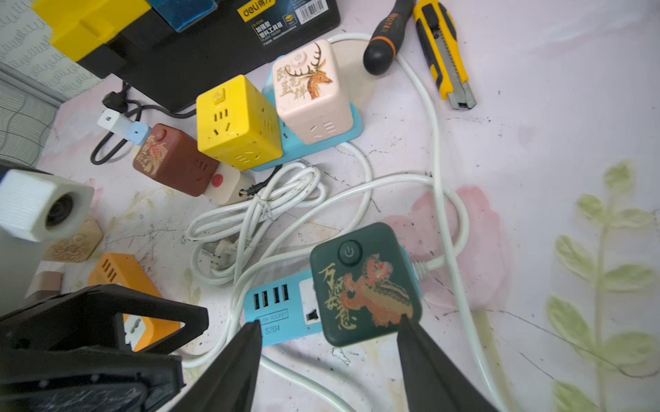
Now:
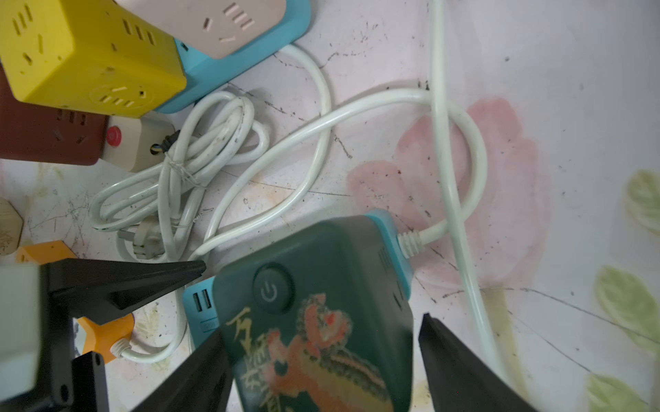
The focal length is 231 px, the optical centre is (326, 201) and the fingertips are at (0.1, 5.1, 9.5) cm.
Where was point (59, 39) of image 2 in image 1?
[241, 126]
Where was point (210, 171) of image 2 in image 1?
[283, 209]
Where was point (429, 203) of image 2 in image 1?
[432, 245]
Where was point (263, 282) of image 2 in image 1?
[346, 247]
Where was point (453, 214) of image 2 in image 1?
[448, 251]
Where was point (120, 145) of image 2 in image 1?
[219, 186]
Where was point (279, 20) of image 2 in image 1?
[347, 130]
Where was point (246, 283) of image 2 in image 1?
[332, 249]
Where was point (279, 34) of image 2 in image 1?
[343, 136]
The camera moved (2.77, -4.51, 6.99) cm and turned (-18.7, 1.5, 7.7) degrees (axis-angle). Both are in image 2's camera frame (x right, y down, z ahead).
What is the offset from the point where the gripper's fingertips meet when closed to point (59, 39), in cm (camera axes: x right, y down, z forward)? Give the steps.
Same point in image 1: (241, 126)
Lens distortion: small
Corrected for the turn = (241, 126) rotated by (18.7, -1.5, -7.7) degrees = (202, 44)
Parallax in x = 202 - 59 = 143 px
Pixels from centre = 202 - 326 = -124 px
Depth = (focal length * move right - pixels from centre * move ahead) / parallax = (231 * 2.77 - (-124) * 6.99) / 143 = (639.87 - (-866.76)) / 143 = 1506.63 / 143 = 10.5 cm
Right of the camera ≈ -12.2 cm
Down from the camera ≈ -6.9 cm
From the fingertips = (right, down, depth) - fingertips = (-12.2, -6.9, 10.5) - (0.1, 5.1, 9.5) = (-12.3, -12.0, 1.0) cm
Is that point where the fingertips would close? no
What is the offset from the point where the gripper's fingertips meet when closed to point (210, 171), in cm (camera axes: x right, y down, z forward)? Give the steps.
Same point in image 1: (283, 209)
Lens distortion: small
Corrected for the turn = (283, 209) rotated by (18.7, -1.5, -7.7) degrees = (271, 138)
Parallax in x = 271 - 210 = 61 px
Pixels from centre = 271 - 326 = -55 px
Depth = (focal length * move right - pixels from centre * move ahead) / parallax = (231 * 2.77 - (-55) * 6.99) / 61 = (639.87 - (-384.45)) / 61 = 1024.32 / 61 = 16.8 cm
Right of the camera ≈ -8.5 cm
Down from the camera ≈ -2.0 cm
From the fingertips = (right, down, depth) - fingertips = (-8.5, -2.0, 16.8) - (0.1, 5.1, 9.5) = (-8.6, -7.1, 7.3) cm
Is that point where the fingertips would close? no
